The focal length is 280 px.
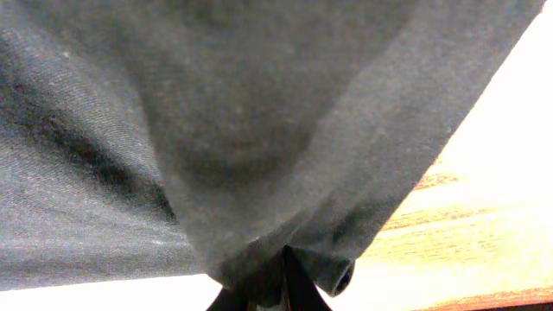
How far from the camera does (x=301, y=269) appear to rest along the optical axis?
73mm

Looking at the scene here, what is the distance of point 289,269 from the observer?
72 mm

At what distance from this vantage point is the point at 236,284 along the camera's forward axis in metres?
0.064
